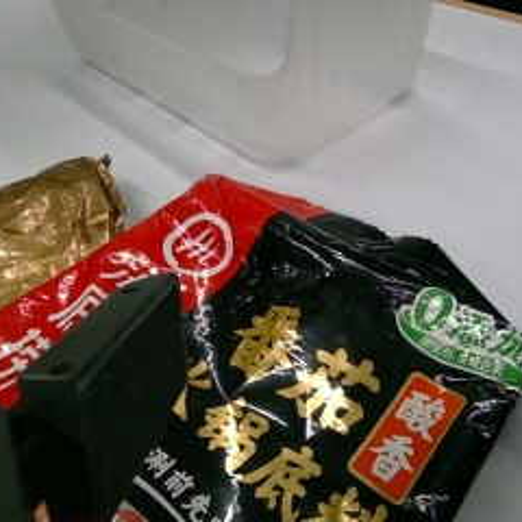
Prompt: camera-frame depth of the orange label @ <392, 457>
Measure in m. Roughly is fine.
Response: Looks like 0.12 meters.

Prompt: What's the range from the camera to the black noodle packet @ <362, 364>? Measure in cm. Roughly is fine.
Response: I'd estimate 13 centimeters.

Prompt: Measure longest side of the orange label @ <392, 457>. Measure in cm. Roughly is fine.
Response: Around 3 centimeters long.

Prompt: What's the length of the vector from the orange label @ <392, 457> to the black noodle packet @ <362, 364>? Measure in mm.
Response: I'd say 26 millimeters.

